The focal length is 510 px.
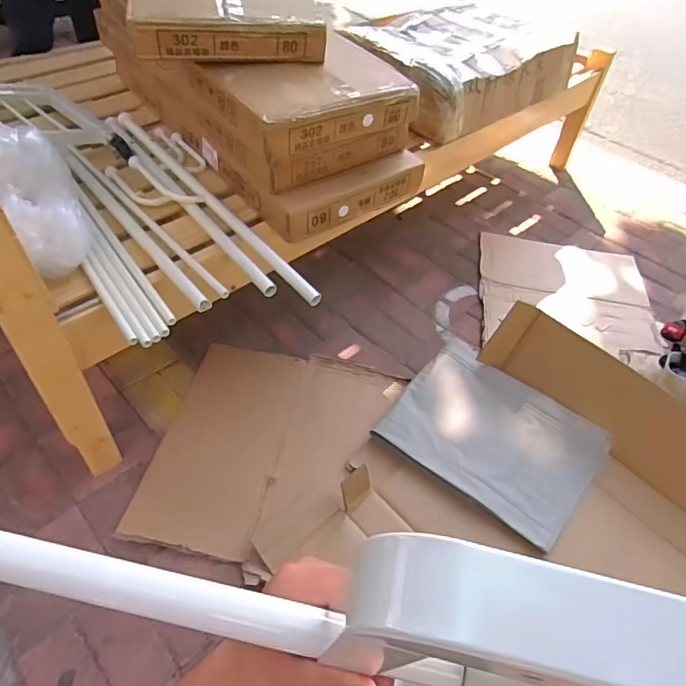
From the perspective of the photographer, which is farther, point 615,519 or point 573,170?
point 573,170

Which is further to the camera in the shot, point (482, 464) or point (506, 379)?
point (506, 379)

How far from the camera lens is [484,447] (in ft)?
3.895

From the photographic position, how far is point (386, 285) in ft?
5.452

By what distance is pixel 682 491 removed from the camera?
3.803ft

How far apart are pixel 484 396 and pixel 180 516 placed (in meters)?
0.751

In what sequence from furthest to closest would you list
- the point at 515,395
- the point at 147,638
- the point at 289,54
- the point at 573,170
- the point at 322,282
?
the point at 573,170, the point at 322,282, the point at 515,395, the point at 289,54, the point at 147,638

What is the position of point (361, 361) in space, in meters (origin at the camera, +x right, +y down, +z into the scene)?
(0.051, 0.050, 1.404)

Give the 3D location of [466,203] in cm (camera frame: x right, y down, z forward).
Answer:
(48.1, -54.6, 199.6)

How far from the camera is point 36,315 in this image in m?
0.800

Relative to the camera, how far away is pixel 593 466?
1135mm

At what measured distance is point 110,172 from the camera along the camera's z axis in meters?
1.148

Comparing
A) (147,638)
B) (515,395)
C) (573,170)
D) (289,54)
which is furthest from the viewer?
(573,170)

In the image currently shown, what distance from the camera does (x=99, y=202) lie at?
1.102m

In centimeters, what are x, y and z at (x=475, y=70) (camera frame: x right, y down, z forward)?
(36.3, -74.9, 139.4)

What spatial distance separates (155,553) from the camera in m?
1.019

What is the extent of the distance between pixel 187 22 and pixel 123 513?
0.986m

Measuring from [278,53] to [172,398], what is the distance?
85.2 cm

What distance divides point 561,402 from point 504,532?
374 millimetres

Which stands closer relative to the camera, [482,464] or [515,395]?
[482,464]

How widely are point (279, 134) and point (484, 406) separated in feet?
2.552

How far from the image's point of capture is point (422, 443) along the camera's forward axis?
1182 millimetres

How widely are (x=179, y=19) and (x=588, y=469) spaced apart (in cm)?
123.4
